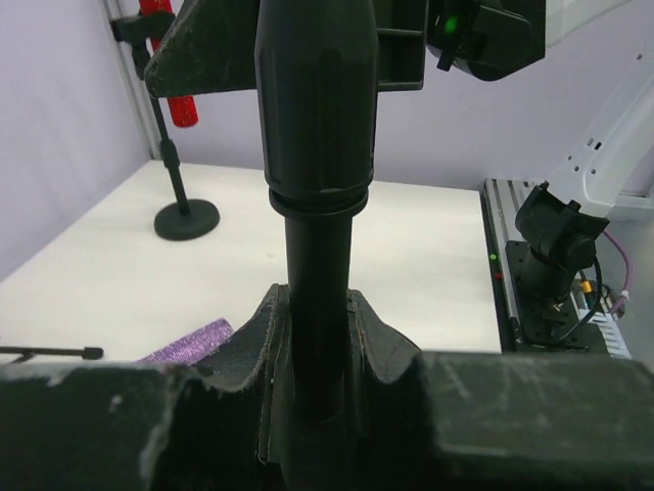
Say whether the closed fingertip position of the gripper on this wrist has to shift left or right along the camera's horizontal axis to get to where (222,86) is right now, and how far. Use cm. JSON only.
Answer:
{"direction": "left", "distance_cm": 5.3}

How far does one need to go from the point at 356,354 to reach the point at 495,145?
0.76m

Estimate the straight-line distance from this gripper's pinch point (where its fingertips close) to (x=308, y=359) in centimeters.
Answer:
3.5

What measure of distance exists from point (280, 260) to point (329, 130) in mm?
542

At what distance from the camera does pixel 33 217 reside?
2.114 ft

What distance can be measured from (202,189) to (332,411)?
28.26 inches

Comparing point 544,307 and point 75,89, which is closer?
point 544,307

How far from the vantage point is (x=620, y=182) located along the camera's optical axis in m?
0.42

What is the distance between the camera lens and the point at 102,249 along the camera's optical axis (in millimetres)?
640

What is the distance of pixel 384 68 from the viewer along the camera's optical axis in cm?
18.4

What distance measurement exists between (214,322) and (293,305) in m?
0.39

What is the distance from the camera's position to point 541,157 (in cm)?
74.7

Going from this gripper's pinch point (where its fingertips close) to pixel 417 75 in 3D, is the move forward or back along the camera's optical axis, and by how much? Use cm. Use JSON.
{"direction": "forward", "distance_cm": 3.8}

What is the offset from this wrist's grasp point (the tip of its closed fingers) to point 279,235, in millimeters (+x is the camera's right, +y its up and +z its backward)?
(-76, 38, -510)

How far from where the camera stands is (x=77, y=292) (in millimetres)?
565

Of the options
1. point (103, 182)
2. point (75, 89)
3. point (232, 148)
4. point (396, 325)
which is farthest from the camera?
point (232, 148)

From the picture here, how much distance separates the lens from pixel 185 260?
0.62 m

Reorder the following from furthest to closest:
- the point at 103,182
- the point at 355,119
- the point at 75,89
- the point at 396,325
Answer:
the point at 103,182 → the point at 75,89 → the point at 396,325 → the point at 355,119

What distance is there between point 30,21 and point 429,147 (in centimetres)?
68.8

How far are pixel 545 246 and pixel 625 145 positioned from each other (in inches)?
5.04

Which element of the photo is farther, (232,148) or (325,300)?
(232,148)

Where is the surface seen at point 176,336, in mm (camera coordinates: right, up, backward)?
(-190, -111, -501)

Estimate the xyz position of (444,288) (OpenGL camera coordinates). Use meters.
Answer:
(0.162, -0.058, -0.560)

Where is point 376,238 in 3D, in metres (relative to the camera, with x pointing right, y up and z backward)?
(0.079, 0.014, -0.651)

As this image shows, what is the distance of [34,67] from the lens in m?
0.61

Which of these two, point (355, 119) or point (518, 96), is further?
point (518, 96)

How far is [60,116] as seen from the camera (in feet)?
2.20
